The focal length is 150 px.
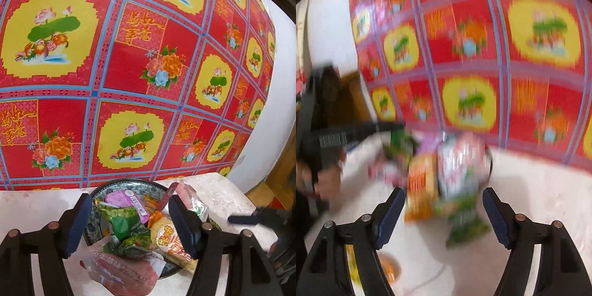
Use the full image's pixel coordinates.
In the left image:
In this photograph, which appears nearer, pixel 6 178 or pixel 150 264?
pixel 150 264

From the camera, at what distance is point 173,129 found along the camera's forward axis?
0.274 m

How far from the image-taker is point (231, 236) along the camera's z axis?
0.067m

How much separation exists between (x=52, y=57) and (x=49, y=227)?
0.556ft

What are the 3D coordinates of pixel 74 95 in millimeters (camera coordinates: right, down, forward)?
(-89, -67, 159)

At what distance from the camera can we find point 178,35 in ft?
0.566

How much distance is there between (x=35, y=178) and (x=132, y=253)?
19.7 centimetres

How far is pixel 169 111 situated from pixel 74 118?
0.152m

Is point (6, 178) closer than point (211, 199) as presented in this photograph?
Yes

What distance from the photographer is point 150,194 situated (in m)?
0.257

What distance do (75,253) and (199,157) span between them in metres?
0.348

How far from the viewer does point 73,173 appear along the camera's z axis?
221 mm

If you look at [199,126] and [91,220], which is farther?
[199,126]

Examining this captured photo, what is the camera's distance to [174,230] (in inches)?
6.10

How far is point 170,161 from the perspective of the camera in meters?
0.322

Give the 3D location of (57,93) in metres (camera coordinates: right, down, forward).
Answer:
(-0.107, -0.069, 0.146)

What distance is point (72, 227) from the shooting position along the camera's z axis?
0.228 ft
